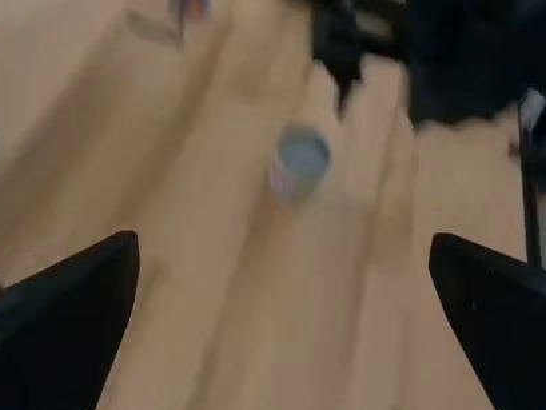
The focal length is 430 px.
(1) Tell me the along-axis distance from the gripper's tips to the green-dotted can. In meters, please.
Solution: About 0.36 meters along the axis.
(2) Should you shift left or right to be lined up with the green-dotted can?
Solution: Right, that's it.
